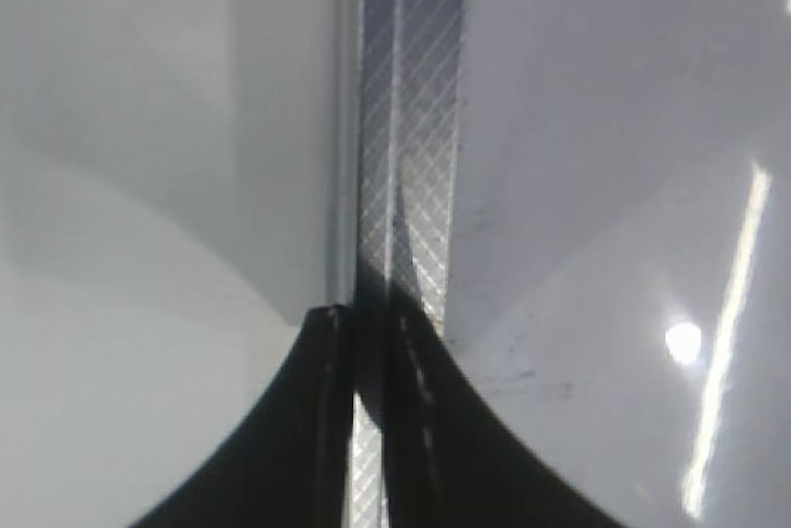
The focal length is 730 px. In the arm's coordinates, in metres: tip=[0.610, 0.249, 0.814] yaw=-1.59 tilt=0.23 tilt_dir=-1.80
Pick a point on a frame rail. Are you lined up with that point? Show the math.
Frame rail: pixel (413, 107)
Going straight down, the gripper lands at: (359, 356)
Error right in the picture ≈ 0.008 m
Error up in the picture ≈ 0.045 m
Picture right, in the arm's axes = (cos(yaw), sin(yaw)) = (cos(-1.59), sin(-1.59)) = (-0.019, -1.000)
Picture up, in the arm's axes = (-sin(yaw), cos(yaw)) = (1.000, -0.019)
Move = error right · picture right + error up · picture up = 0.008 · (-0.019, -1.000) + 0.045 · (1.000, -0.019) = (0.045, -0.009) m
Target = tip + move = (0.610, 0.249) + (0.045, -0.009) = (0.655, 0.240) m
Length of the move = √(0.045² + (-0.009)²) = 0.046 m
Lined up (within 0.02 m)? 0.046 ≥ 0.02, so no
